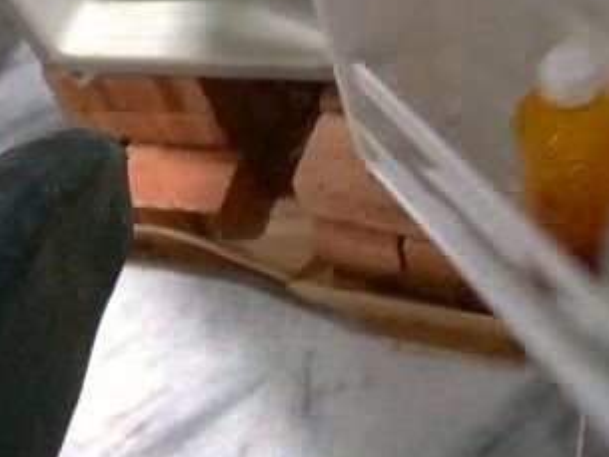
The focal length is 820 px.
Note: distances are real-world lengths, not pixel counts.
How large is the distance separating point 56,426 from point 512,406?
2.665ft

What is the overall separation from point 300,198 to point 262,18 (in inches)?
7.75

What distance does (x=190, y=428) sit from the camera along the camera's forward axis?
2.979ft

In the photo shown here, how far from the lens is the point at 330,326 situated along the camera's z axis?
931mm

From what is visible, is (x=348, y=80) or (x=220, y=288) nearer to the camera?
(x=348, y=80)

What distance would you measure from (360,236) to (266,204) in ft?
0.720

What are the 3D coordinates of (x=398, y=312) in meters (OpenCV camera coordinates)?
(0.100, 0.087, 0.877)

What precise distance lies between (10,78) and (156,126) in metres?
0.407

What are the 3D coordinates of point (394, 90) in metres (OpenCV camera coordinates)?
(0.062, -0.096, 0.557)

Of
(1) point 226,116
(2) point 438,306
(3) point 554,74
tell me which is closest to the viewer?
(3) point 554,74

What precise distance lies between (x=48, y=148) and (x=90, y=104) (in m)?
0.936

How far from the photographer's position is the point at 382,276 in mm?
875

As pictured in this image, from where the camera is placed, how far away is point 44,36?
2.839ft

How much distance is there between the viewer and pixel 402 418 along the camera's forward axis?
0.864m

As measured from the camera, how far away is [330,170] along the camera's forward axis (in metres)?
0.796

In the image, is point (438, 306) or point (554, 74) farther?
point (438, 306)

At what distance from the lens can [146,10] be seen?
89.0 centimetres

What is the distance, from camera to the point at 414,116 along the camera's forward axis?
0.538 metres

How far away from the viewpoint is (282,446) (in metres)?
0.876

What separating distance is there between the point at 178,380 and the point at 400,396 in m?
0.248

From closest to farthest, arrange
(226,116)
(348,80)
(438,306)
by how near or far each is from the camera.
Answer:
(348,80)
(438,306)
(226,116)

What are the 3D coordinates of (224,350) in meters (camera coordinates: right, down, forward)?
(-0.089, 0.135, 0.945)
